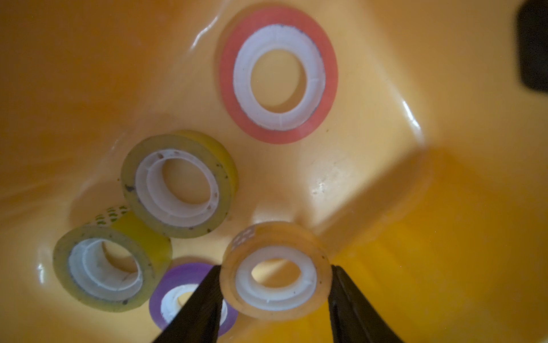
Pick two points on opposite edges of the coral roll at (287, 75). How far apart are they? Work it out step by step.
Actual size ~ 5.6 cm
Opposite edges: (219, 75), (337, 75)
Size in the image = 337 - 219 = 118 px
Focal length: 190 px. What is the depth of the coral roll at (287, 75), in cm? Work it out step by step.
Distance from the camera = focal length * actual size / size in the image = 190 * 5.6 / 118 = 9.0 cm
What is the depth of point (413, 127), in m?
0.105
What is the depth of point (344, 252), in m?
0.122
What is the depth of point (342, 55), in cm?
9.2
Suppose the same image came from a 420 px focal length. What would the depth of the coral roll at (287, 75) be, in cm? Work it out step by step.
Distance from the camera = focal length * actual size / size in the image = 420 * 5.6 / 118 = 19.9 cm
